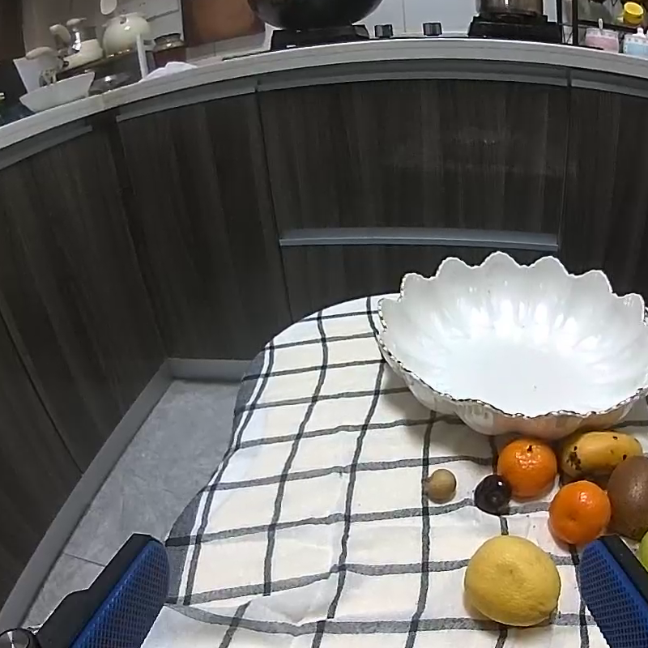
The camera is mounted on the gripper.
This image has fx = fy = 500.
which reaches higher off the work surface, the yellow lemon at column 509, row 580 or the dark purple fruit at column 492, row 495 the yellow lemon
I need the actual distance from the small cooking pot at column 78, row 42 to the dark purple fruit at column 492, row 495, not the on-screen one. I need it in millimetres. about 1734 mm
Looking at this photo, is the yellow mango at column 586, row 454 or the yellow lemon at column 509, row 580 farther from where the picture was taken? the yellow mango
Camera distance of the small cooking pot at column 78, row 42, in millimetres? about 1077 mm
